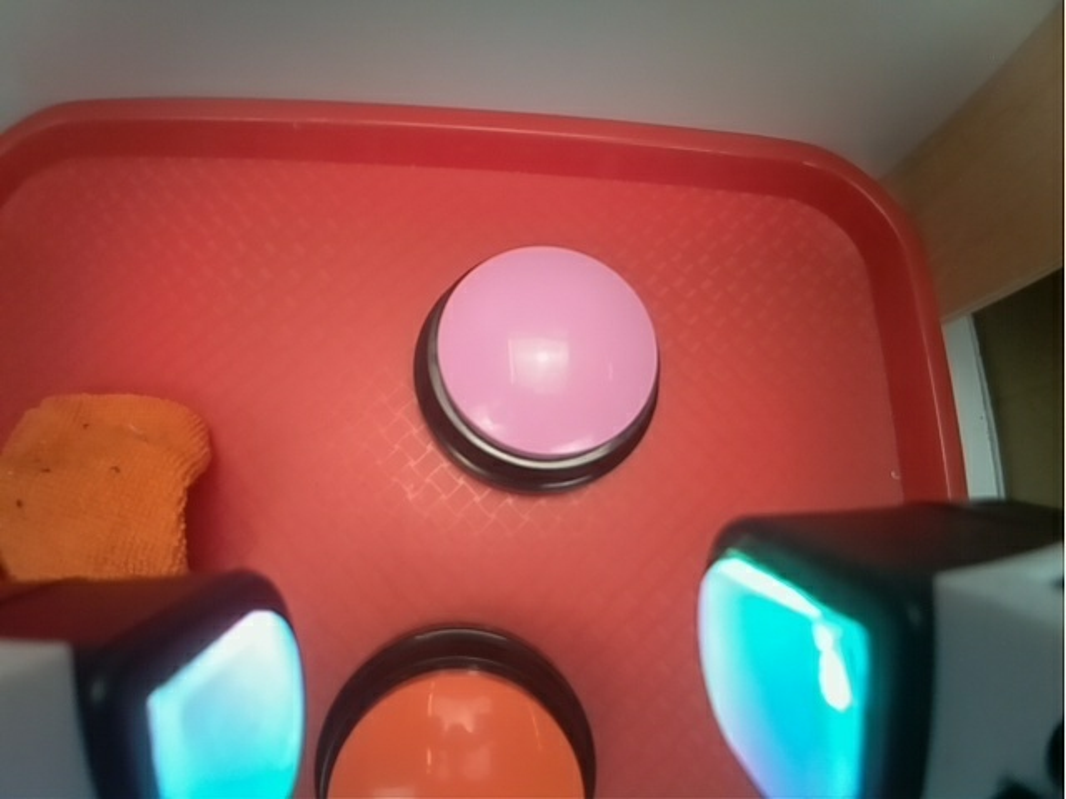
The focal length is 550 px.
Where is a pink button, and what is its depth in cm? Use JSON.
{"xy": [545, 337], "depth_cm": 17.3}
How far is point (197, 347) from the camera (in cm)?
19.8
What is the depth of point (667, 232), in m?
0.226
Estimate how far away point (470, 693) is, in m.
0.143
